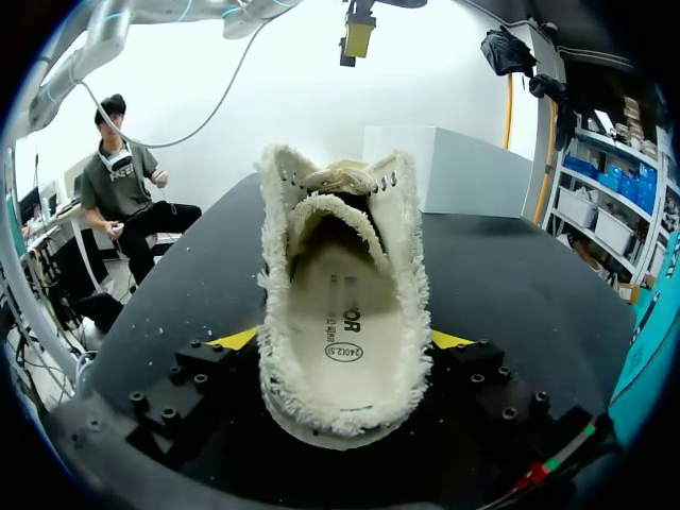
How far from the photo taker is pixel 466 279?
0.618 ft

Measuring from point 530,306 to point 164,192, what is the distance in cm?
202.7

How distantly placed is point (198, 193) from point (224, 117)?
0.602 metres

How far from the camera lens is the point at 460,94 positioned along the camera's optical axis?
1246 millimetres

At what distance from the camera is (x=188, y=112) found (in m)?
1.046

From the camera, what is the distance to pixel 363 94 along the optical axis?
1241 millimetres

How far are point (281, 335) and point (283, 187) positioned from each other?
0.256 feet

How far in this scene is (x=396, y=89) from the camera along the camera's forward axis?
123.6 cm

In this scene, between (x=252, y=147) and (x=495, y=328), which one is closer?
(x=495, y=328)

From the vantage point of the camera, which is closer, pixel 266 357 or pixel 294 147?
pixel 266 357

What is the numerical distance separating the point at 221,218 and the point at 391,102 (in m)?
1.506

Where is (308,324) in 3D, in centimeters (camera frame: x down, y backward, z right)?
(3.7, -11.1, -1.8)

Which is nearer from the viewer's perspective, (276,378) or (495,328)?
(276,378)

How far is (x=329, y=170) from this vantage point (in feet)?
0.605

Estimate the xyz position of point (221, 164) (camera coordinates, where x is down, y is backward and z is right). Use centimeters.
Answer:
(-62.9, -132.6, -85.5)

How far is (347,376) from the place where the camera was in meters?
0.084

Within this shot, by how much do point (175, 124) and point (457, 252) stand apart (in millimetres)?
1812

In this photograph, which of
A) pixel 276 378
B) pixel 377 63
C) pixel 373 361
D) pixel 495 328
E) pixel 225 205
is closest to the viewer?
pixel 276 378

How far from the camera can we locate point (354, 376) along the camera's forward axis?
0.084 meters

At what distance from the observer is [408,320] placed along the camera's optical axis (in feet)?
0.297

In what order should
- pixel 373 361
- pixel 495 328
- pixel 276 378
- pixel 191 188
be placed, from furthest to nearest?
pixel 191 188 > pixel 495 328 > pixel 373 361 > pixel 276 378

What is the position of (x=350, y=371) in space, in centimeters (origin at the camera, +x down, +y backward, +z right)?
(5.1, -8.7, 0.3)
